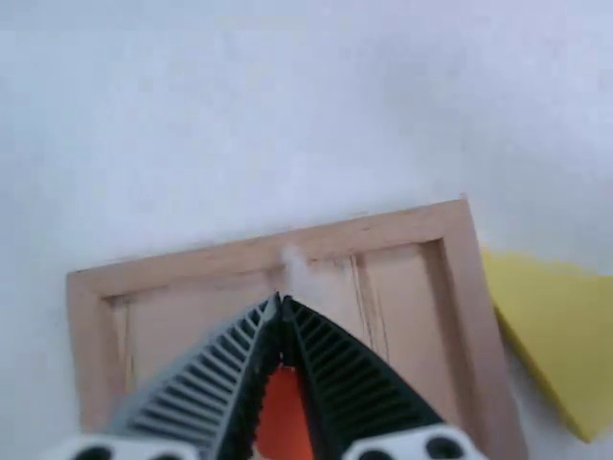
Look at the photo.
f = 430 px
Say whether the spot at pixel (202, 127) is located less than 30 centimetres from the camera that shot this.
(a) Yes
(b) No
(a) Yes
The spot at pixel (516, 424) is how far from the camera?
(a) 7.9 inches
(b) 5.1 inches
(b) 5.1 inches
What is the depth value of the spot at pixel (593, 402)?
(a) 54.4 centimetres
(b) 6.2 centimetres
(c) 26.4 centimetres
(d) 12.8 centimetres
(d) 12.8 centimetres
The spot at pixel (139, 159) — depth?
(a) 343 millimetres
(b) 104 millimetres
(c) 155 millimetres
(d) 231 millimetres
(c) 155 millimetres
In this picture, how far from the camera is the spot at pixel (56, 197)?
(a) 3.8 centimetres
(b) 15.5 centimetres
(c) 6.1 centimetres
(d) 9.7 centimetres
(b) 15.5 centimetres
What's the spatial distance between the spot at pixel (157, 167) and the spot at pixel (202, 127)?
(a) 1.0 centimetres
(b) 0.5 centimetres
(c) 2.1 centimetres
(c) 2.1 centimetres
